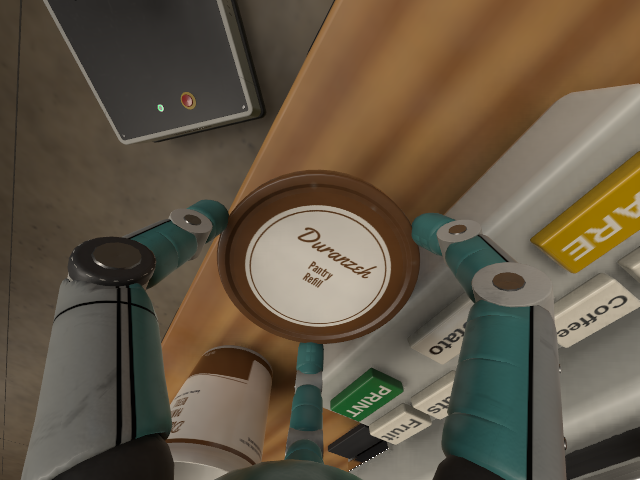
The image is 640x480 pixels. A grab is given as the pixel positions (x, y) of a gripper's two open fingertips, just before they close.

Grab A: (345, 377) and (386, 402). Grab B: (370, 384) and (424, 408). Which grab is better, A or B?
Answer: A

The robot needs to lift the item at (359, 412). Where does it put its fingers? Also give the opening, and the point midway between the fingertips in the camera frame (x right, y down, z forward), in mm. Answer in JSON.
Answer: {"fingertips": [[338, 380], [389, 403]], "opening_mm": 56, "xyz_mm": [39, 133, 198]}

